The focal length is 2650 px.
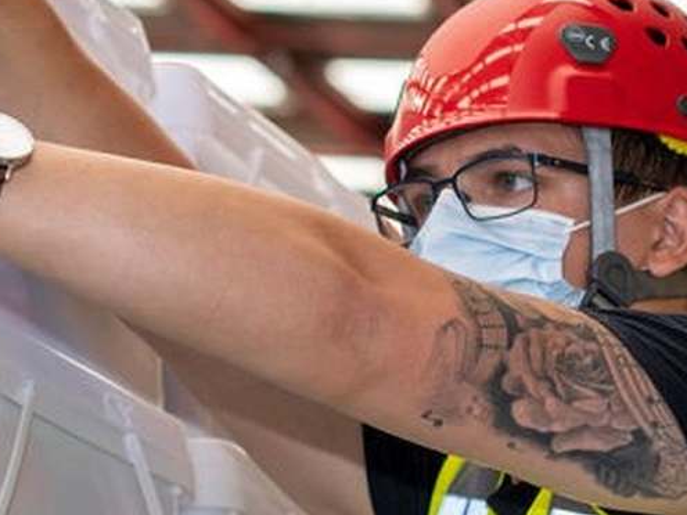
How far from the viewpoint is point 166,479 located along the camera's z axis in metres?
3.22

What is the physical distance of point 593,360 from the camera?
9.05ft

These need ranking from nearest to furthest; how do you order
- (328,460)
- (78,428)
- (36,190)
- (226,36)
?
(36,190), (78,428), (328,460), (226,36)

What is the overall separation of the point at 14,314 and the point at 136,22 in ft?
3.33

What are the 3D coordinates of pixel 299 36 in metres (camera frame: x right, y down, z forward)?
(-0.19, -0.96, 11.48)

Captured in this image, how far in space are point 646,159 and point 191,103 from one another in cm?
77

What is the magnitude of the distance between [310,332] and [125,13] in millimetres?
1436

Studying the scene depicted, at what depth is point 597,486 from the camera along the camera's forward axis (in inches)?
109

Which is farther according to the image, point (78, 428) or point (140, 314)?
point (78, 428)

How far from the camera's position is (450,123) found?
10.8 ft

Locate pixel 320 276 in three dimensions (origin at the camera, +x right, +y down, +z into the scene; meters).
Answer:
(-0.02, 0.02, 2.52)

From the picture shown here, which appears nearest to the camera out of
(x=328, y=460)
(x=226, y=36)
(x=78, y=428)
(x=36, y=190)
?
(x=36, y=190)

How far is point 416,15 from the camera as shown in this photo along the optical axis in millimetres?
11046

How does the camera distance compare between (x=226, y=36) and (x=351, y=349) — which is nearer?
(x=351, y=349)

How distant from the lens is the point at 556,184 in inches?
127

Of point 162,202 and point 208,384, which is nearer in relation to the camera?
point 162,202

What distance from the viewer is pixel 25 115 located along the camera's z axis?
10.6 ft

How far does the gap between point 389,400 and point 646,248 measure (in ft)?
2.59

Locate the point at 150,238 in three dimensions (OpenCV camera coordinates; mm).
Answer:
(-178, -17, 2441)

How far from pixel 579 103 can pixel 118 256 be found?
1.00 m

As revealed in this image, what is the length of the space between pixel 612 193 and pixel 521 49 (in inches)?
9.6

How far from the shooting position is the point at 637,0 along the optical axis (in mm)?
3512

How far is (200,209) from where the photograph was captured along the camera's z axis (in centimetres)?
250
